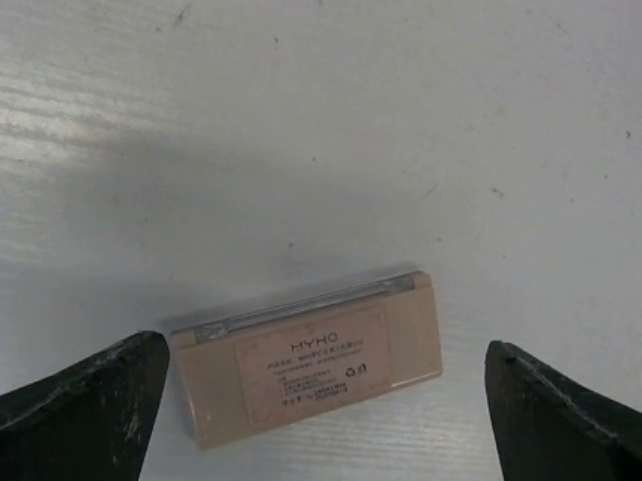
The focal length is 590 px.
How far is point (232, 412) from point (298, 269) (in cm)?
5.9

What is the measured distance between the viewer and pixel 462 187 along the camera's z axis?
0.818 feet

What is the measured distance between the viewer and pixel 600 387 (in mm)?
289

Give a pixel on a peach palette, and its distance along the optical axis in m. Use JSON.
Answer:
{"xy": [307, 359], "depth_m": 0.224}

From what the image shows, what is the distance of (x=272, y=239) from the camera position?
225 millimetres

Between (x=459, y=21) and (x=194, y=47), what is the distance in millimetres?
106

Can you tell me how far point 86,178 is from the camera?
0.201m

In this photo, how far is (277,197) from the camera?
22.3cm

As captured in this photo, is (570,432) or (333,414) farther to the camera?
(333,414)

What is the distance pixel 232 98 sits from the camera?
21.5 cm

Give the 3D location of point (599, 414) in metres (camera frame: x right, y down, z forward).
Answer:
(0.045, 0.028, 0.091)

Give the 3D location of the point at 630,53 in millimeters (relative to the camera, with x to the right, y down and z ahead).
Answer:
(143, -86, 272)

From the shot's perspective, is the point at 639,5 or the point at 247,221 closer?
the point at 247,221

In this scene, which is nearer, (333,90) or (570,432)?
(570,432)

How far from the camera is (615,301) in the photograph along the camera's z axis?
286 millimetres

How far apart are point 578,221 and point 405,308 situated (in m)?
0.100

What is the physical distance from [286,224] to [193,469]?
10.1cm

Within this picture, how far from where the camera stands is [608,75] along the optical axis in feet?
0.882
